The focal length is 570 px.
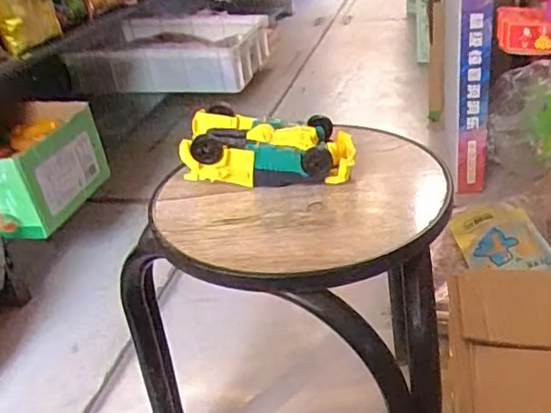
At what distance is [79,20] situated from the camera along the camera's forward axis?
5.351 feet

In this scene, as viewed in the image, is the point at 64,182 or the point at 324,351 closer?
the point at 324,351

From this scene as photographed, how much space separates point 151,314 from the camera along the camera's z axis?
0.656 meters

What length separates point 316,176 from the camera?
1.745 ft

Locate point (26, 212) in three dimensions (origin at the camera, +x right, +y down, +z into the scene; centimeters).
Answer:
(-42.3, 1.1, 108.2)

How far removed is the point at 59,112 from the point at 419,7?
161.5 cm

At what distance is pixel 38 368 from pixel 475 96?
0.977 m

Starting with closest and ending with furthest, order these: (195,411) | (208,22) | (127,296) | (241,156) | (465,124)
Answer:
1. (241,156)
2. (127,296)
3. (195,411)
4. (465,124)
5. (208,22)

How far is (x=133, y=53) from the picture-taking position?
181.5 cm

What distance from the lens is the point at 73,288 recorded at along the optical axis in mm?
1204

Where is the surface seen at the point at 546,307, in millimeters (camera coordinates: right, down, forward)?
(317, 118, 631)

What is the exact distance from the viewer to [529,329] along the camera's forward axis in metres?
0.607

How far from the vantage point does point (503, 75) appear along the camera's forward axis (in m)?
1.244

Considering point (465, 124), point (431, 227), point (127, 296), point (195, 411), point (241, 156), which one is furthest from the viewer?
point (465, 124)

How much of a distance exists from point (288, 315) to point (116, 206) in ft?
2.168

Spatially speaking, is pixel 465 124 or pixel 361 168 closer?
pixel 361 168

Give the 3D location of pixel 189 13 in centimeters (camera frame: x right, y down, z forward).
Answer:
(-31.1, -72.2, 226.0)

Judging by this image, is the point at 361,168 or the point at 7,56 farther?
the point at 7,56

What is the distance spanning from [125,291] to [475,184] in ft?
3.062

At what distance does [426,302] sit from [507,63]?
92.6 centimetres

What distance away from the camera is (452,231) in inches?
38.49

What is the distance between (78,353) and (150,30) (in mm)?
1490

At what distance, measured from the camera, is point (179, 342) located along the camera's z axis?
1.058 metres
